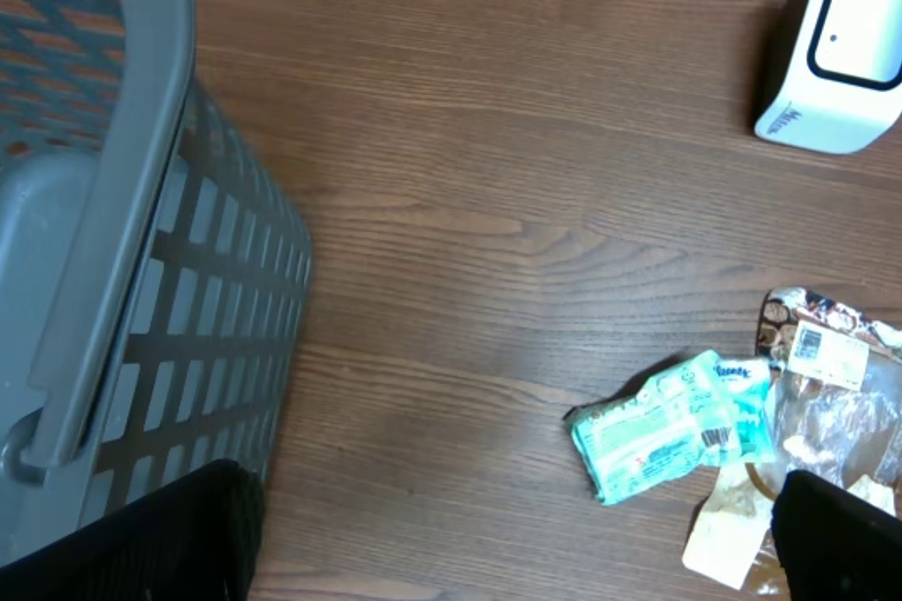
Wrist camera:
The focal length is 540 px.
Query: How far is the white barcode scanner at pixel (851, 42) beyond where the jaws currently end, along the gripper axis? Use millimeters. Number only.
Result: 347
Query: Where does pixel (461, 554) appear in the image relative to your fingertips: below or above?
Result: below
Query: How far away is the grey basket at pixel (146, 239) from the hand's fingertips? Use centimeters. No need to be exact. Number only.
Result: 13
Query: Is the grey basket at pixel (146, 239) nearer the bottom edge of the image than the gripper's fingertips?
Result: no
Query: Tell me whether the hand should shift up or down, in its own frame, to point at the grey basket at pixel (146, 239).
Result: up
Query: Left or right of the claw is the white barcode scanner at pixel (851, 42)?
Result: right
